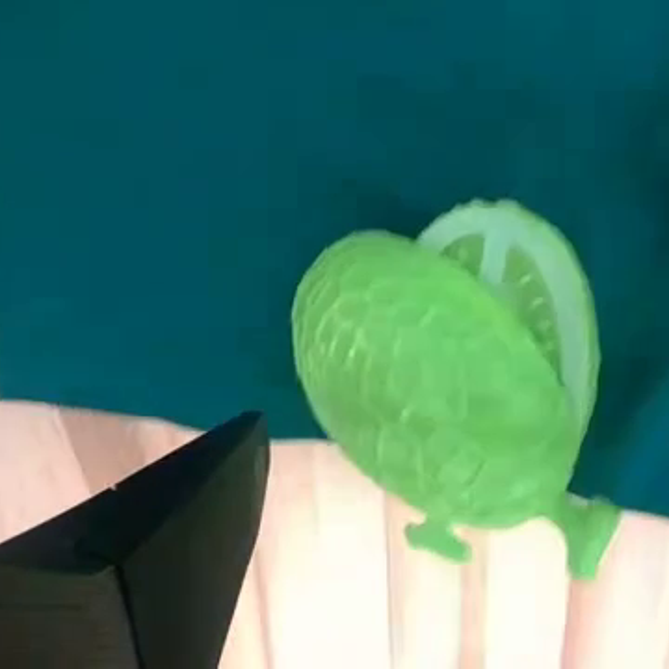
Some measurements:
Name the horizontal side of the dark green cloth at column 378, row 129, as seen in the picture, where the gripper is.
1) right
2) left
1
Does the light green toy at column 445, row 380 lie within 0.9 inches of the gripper's line of approach?
1) No
2) Yes
2
To get to the light green toy at column 445, row 380, what vertical direction in the photo does the dark green cloth at column 378, row 129 need to move in?
1) up
2) down
2
